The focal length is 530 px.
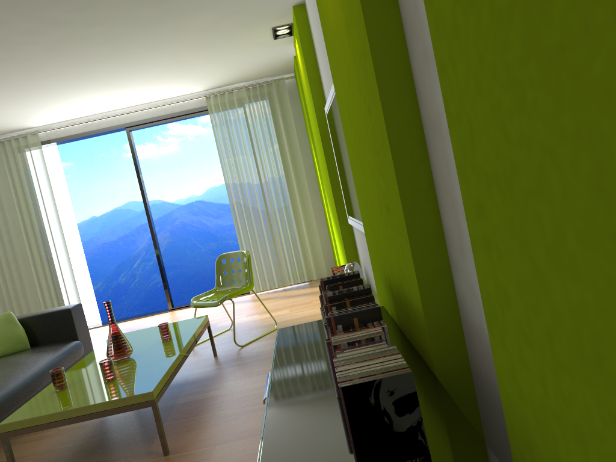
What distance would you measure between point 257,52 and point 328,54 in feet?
10.2

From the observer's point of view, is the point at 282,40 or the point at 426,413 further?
the point at 282,40

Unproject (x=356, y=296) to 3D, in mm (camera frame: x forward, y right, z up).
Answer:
(1827, 166, -226)

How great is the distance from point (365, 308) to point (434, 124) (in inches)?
21.8

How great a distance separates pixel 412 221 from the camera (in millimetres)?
1503

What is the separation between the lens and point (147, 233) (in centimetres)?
1282

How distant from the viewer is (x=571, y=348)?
63 centimetres

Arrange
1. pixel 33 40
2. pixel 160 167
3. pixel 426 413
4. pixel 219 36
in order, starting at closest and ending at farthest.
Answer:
pixel 426 413 → pixel 33 40 → pixel 219 36 → pixel 160 167

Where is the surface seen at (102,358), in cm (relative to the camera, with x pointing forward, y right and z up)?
(366, -141, -88)

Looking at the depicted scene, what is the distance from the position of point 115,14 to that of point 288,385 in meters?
3.07

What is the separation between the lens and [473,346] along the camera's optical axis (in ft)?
4.78

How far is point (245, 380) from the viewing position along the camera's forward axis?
3641mm

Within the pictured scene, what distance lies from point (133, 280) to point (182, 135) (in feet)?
12.0

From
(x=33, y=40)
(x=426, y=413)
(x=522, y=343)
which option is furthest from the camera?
(x=33, y=40)

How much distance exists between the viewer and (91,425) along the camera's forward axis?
11.3 ft

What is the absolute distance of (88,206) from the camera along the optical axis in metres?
12.3

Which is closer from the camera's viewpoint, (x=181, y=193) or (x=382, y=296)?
(x=382, y=296)

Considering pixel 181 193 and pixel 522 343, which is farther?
pixel 181 193

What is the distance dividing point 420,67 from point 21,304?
6.80m

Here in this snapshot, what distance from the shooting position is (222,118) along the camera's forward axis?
6646 mm

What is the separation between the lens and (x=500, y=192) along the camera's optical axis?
29.4 inches

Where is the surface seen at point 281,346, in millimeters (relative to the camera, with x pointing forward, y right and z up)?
(2179, -107, -471)

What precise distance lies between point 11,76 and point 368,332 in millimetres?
4338
